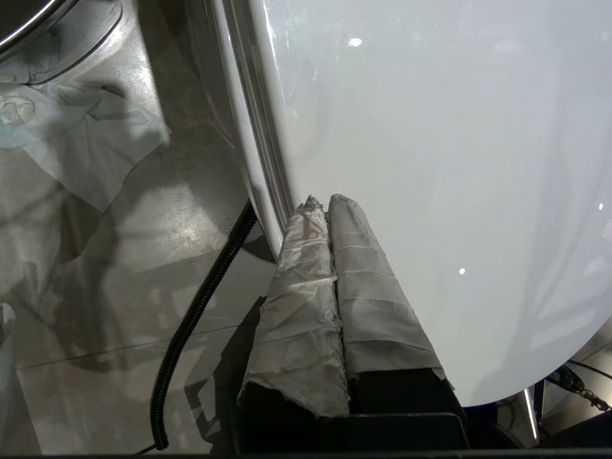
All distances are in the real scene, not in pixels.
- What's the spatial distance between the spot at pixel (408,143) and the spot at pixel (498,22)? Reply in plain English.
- roughly 85 millimetres
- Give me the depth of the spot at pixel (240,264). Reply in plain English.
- Estimated at 702 millimetres.
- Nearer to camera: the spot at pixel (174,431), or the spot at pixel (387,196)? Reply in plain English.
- the spot at pixel (387,196)
